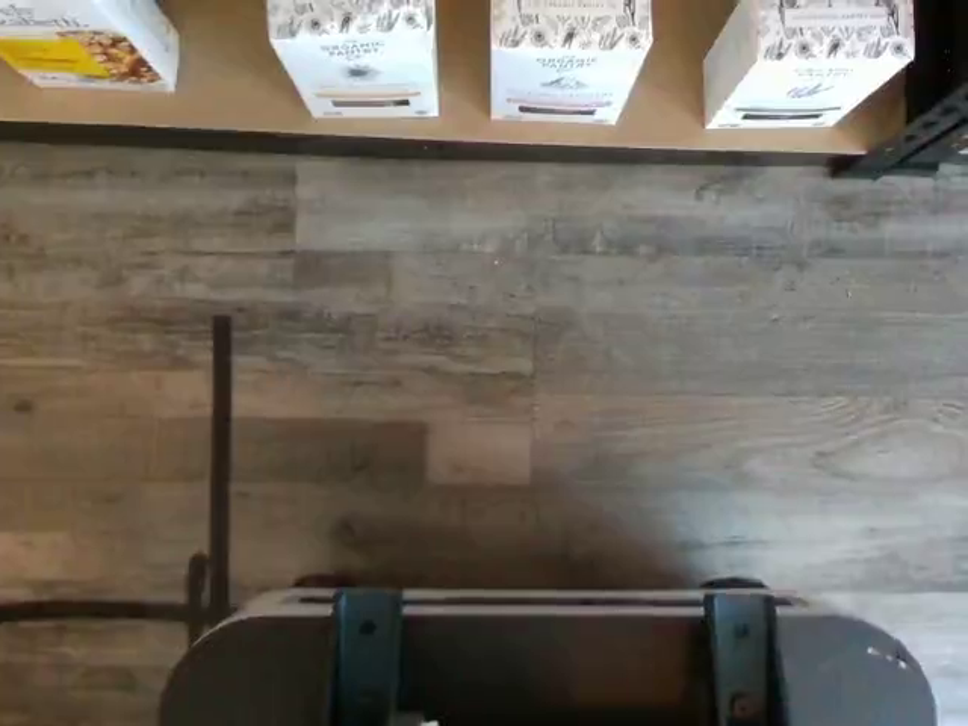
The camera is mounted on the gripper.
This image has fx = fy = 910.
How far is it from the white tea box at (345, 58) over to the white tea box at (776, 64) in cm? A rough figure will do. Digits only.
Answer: 34
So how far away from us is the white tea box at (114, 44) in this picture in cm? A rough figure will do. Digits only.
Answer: 76
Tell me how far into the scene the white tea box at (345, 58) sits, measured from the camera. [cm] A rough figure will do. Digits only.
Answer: 73
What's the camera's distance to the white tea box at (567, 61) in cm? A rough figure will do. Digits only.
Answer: 71
